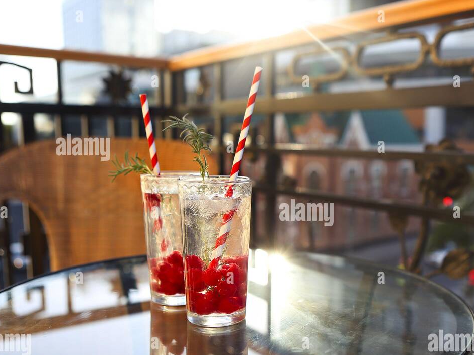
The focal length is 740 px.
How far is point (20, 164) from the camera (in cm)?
111.4
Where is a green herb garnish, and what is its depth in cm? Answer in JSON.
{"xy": [192, 140], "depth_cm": 71.4}
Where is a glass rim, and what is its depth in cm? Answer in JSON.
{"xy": [214, 179], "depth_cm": 68.0}
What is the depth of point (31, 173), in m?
1.14
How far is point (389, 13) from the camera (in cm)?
108.2
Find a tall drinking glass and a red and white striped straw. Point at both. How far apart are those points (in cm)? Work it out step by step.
Tall drinking glass: pixel (215, 247), depth ≈ 68.1 cm
Red and white striped straw: pixel (237, 166), depth ≈ 70.8 cm
Offset in the image plane ≈ 7.9 cm
Depth offset = 70.8 - 68.1 = 2.7 cm
Distance = sqrt(offset in the image plane^2 + depth offset^2) = sqrt(7.9^2 + 2.7^2) = 8.3 cm
